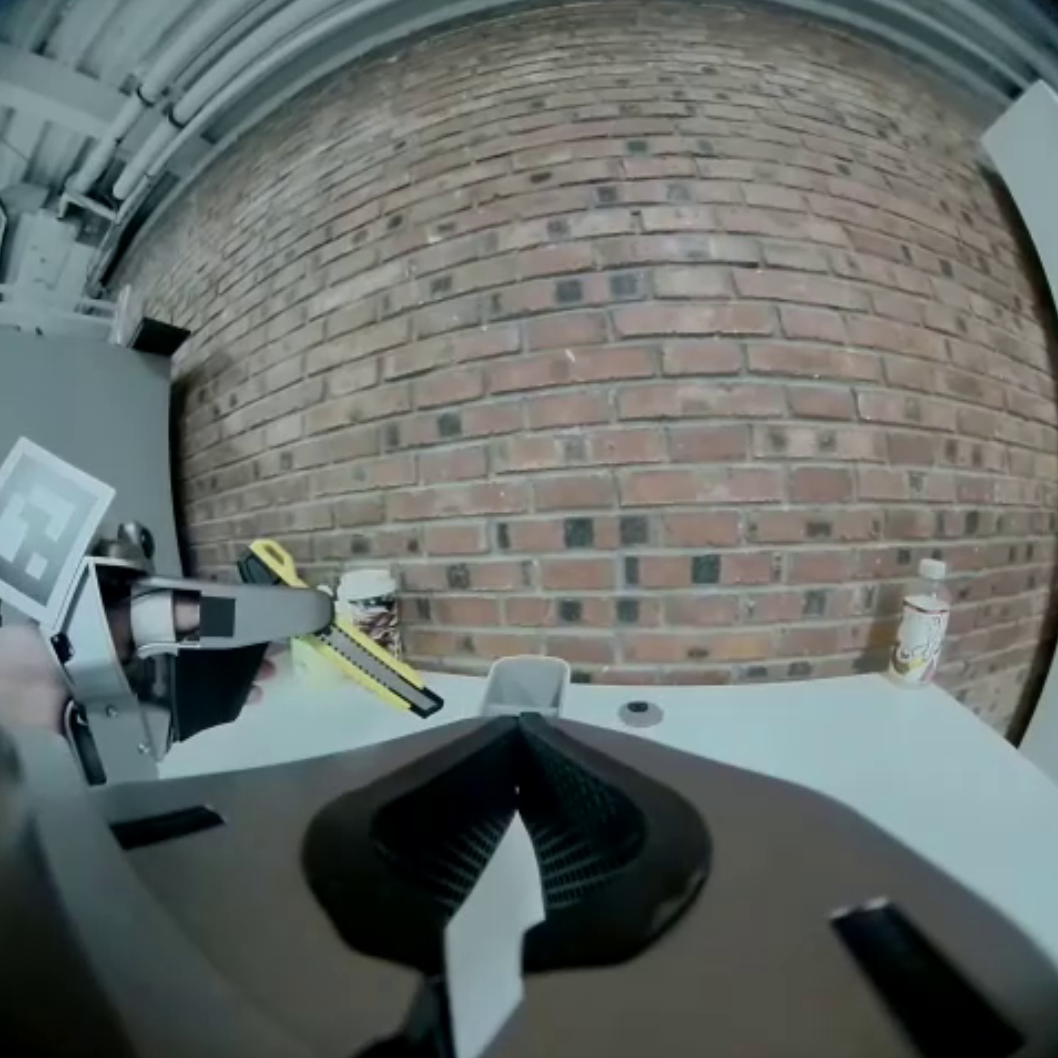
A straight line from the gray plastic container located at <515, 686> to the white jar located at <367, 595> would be 243 millimeters long.
